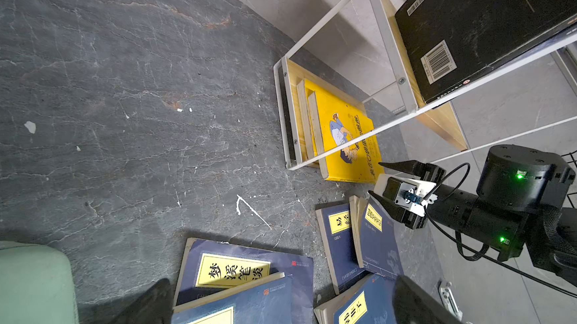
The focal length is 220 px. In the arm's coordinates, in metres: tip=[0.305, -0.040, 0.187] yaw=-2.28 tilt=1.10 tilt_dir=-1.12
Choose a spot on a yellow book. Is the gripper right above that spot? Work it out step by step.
Yellow book: pixel (340, 122)
Going straight down, the gripper lands at: (167, 294)
Gap right in the picture ≈ 0.221 m
Gap up in the picture ≈ 0.260 m
Picture right, in the arm's axes = (cos(yaw), sin(yaw)) = (cos(-2.28), sin(-2.28)) = (-0.651, -0.759)
Picture up, in the arm's axes = (-sin(yaw), cos(yaw)) = (0.759, -0.651)
Move = gap right × picture right + gap up × picture up = 0.221 × (-0.651, -0.759) + 0.260 × (0.759, -0.651) = (0.053, -0.337) m
Goal = tip + move = (0.305, -0.040) + (0.053, -0.337) = (0.358, -0.377) m
Distance to move = √(0.053² + (-0.337)²) = 0.341 m
Lined up (within 0.02 m)? 0.341 ≥ 0.02, so no
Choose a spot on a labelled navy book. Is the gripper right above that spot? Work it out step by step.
Labelled navy book: pixel (373, 223)
Going straight down, the gripper lands at: (167, 294)
Gap right in the picture ≈ 0.370 m
Gap up in the picture ≈ 0.120 m
Picture right, in the arm's axes = (cos(yaw), sin(yaw)) = (cos(-2.28), sin(-2.28)) = (-0.651, -0.759)
Picture up, in the arm's axes = (-sin(yaw), cos(yaw)) = (0.759, -0.651)
Move = gap right × picture right + gap up × picture up = 0.370 × (-0.651, -0.759) + 0.120 × (0.759, -0.651) = (-0.150, -0.359) m
Goal = tip + move = (0.305, -0.040) + (-0.150, -0.359) = (0.155, -0.399) m
Distance to move = √((-0.150)² + (-0.359)²) = 0.389 m
Lined up (within 0.02 m)? 0.389 ≥ 0.02, so no
